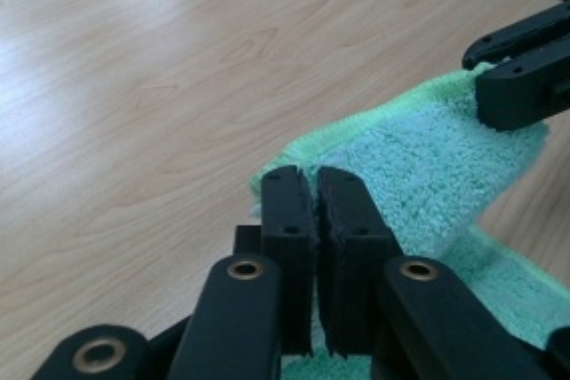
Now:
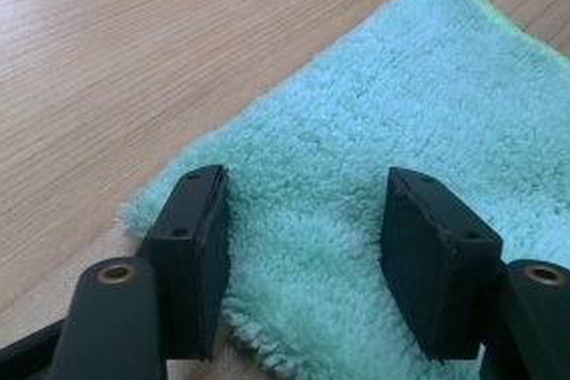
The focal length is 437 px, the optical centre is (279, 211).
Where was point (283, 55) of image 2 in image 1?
hidden
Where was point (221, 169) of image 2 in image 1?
on the gripper
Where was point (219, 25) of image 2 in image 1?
hidden
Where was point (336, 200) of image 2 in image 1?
hidden
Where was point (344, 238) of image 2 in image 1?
hidden
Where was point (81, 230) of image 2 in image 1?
hidden
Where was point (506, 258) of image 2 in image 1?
hidden
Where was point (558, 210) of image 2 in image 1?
hidden
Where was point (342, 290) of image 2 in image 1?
out of view
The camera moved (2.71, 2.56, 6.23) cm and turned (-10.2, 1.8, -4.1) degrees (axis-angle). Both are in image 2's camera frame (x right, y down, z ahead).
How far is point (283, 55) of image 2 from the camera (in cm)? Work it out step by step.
Match in image 1: hidden, so can't triangulate
Depth by eye ≈ 15.0 cm
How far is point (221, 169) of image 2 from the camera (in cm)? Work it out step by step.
Match in image 1: it moves with the camera, so can't triangulate
Depth by eye ≈ 10.0 cm
